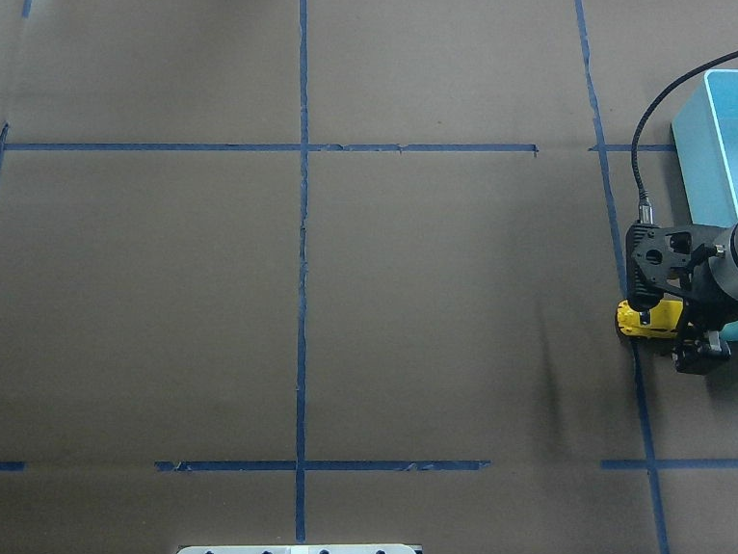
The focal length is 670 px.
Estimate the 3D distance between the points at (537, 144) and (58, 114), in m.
0.645
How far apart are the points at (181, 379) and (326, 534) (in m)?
0.237
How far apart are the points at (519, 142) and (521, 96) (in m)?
0.073
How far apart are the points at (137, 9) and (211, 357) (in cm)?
52.1
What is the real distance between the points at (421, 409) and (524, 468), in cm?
13.0
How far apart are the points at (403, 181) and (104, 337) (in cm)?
42.1
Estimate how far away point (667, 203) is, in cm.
87.0
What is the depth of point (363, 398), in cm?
78.6
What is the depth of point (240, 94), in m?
0.929
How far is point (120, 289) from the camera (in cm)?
82.6
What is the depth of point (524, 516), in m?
0.740
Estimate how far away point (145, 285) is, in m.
0.829
